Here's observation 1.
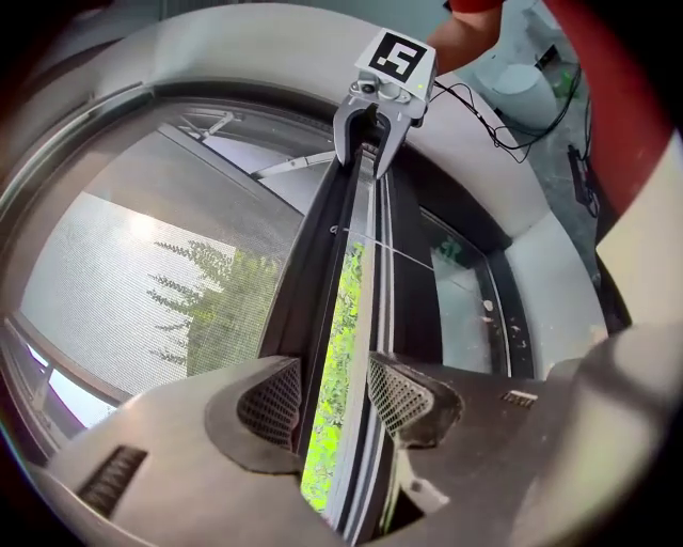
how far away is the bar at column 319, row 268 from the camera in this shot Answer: approx. 135 mm
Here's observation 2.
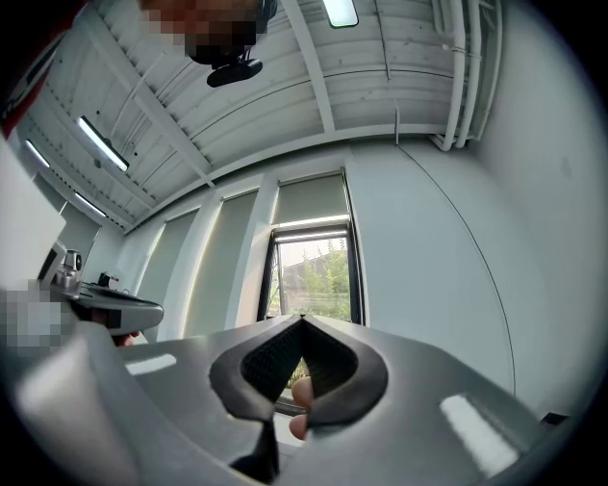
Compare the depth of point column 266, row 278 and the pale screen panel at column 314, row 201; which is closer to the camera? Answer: point column 266, row 278
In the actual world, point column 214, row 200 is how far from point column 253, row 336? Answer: approx. 2121 mm
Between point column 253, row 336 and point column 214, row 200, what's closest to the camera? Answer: point column 253, row 336
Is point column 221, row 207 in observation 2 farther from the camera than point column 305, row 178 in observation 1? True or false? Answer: true
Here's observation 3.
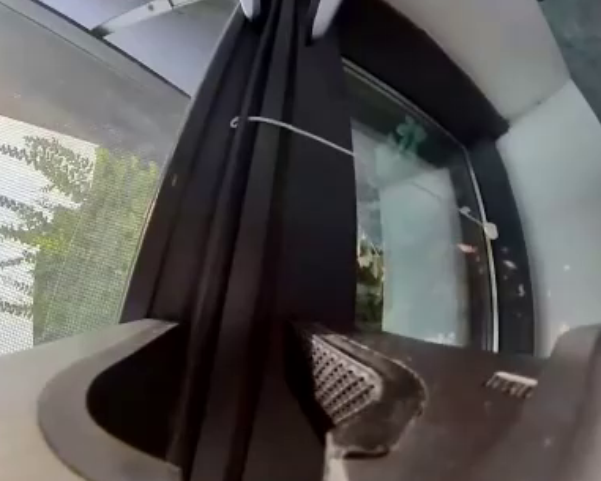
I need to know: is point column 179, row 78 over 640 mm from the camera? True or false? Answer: false
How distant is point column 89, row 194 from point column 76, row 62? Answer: approx. 296 mm
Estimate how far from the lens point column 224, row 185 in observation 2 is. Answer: approx. 1694 mm
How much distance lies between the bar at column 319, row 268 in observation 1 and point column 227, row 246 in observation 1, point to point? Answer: approx. 399 mm
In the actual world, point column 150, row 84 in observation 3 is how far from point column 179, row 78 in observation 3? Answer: approx. 73 mm
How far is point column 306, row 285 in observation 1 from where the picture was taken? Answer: approx. 127 mm
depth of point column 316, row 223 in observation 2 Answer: approx. 1272 mm
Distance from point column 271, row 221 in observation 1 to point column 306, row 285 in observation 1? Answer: approx. 457 mm
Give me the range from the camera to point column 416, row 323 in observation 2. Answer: approx. 525 mm
